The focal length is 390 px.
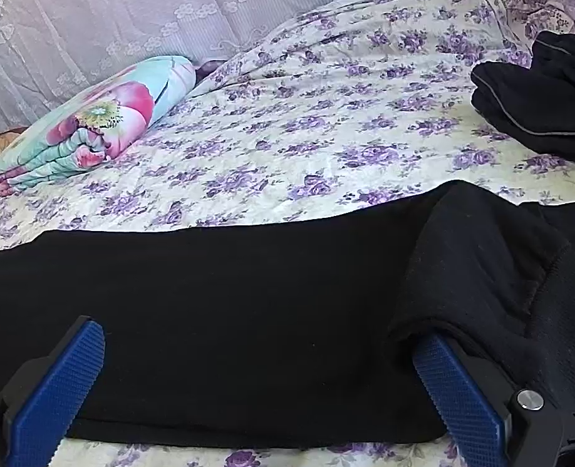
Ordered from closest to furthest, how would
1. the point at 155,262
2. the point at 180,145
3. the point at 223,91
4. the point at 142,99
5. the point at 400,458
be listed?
the point at 400,458, the point at 155,262, the point at 180,145, the point at 142,99, the point at 223,91

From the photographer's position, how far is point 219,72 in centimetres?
85.3

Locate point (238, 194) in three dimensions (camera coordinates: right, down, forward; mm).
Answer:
(-52, -42, 410)

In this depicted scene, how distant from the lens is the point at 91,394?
197mm

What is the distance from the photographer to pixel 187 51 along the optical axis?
909 mm

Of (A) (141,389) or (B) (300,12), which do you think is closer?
(A) (141,389)

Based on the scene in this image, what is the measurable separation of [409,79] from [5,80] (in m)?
1.220

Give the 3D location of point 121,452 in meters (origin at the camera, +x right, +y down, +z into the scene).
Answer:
(-0.086, 0.120, 0.169)

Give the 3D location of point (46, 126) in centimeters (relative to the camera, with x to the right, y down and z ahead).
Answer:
(-56.7, -24.9, 75.6)

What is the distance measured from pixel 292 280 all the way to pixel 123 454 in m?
0.150

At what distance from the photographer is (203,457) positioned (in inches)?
6.34

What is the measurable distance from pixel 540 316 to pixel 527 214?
2.69 inches

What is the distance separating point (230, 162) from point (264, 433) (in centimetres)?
39.4

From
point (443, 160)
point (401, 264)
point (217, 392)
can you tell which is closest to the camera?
point (217, 392)

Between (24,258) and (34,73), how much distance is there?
0.938 metres

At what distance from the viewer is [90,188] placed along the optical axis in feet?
1.763

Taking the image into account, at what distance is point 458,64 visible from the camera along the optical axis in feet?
2.003

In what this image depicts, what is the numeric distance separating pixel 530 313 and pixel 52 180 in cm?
81.4

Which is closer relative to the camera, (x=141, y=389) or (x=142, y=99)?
(x=141, y=389)

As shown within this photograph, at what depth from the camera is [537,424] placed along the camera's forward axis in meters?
0.060

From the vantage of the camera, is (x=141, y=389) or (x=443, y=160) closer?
(x=141, y=389)

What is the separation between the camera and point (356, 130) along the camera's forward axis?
475mm

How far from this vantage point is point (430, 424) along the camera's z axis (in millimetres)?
148
